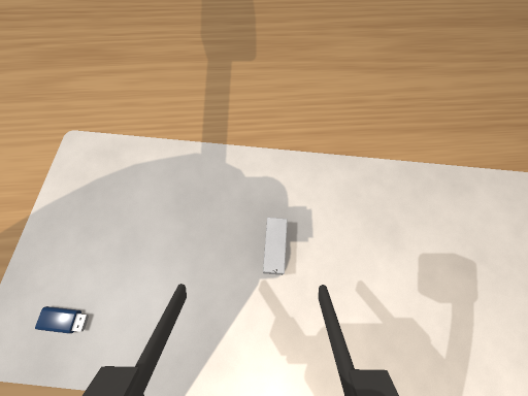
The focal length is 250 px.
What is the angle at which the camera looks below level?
70°
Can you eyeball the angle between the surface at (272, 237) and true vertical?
90°
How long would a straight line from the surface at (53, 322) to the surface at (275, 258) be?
8.2 inches
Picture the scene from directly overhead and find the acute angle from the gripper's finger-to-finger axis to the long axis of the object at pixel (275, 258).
86°
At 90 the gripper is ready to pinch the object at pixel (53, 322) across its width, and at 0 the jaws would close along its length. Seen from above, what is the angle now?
6°
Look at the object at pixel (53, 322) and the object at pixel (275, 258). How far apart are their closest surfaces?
6.6 inches
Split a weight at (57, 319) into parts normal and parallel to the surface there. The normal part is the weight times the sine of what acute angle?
90°
